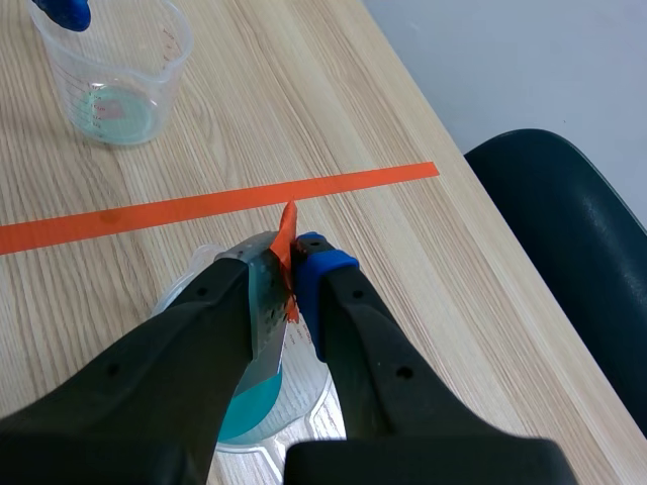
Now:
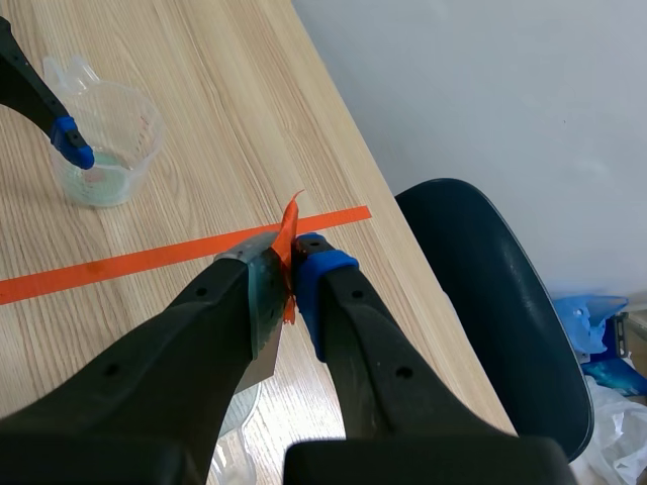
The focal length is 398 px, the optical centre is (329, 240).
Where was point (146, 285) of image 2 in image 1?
[174, 240]
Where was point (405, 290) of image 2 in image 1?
[488, 259]
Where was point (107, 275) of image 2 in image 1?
[126, 226]
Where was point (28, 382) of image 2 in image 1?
[20, 355]
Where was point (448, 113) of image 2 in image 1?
[502, 82]
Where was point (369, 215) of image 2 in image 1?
[437, 173]
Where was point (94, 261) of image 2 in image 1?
[109, 209]
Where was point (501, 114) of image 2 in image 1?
[565, 78]
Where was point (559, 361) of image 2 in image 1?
out of view
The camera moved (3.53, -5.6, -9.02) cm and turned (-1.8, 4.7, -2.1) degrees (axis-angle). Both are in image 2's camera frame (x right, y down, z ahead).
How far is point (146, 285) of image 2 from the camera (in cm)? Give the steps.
In image 1: (174, 240)
Lens distortion: small
With the camera's turn undone = (174, 240) rotated by (1.8, -4.7, 2.1) degrees = (135, 221)
Disparity in y = 221 - 285 = -64 px
Pixels from centre = 221 - 240 = -19 px
Depth = (focal length × move down - pixels from centre × move ahead) / disparity = (398 × (-5.6) - (-19) × (-9.02)) / (-64) = (-2228.8 - 171.38) / (-64) = -2400.18 / (-64) = 37.5 cm
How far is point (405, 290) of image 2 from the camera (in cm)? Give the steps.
In image 1: (488, 259)
Lens distortion: small
With the camera's turn undone = (488, 259) rotated by (1.8, -4.7, 2.1) degrees = (451, 251)
Disparity in x = 451 - 405 = 46 px
Pixels from centre = 451 - 329 = 122 px
Depth = (focal length × move right - pixels from centre × move ahead) / disparity = (398 × 3.53 - 122 × (-9.02)) / 46 = (1404.94 - (-1100.44)) / 46 = 2505.38 / 46 = 54.5 cm
